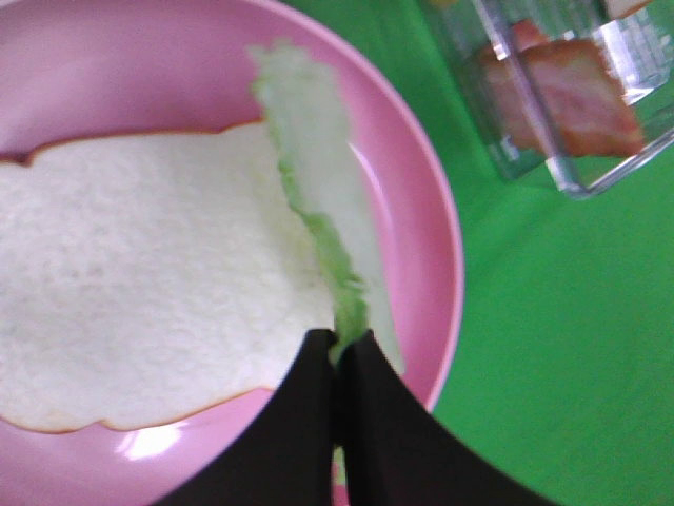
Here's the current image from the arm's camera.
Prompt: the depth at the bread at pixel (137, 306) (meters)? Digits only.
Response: 0.173

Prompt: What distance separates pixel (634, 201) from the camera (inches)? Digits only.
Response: 10.9

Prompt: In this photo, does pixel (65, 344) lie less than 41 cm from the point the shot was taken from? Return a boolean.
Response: true

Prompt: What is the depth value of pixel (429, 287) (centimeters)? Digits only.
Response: 21.5

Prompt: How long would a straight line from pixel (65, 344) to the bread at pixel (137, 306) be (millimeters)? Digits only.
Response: 24

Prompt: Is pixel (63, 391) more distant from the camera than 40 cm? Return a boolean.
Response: false

